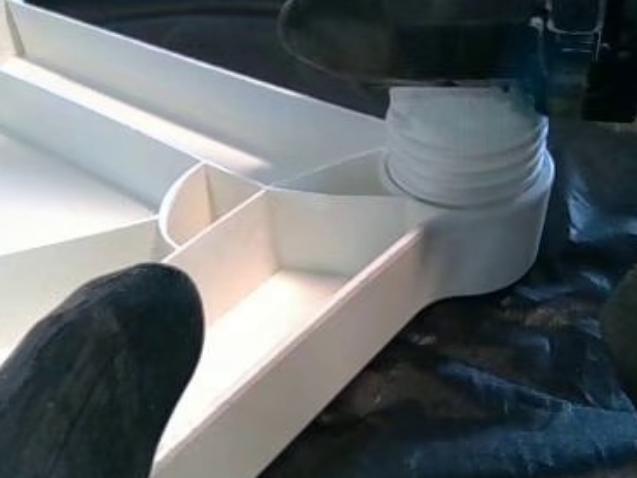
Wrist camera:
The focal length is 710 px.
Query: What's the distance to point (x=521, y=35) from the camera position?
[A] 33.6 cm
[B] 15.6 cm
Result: [B]
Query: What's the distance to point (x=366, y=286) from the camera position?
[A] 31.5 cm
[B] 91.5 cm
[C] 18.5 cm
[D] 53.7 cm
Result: [C]
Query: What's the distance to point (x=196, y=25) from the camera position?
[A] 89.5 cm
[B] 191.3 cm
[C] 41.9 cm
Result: [C]
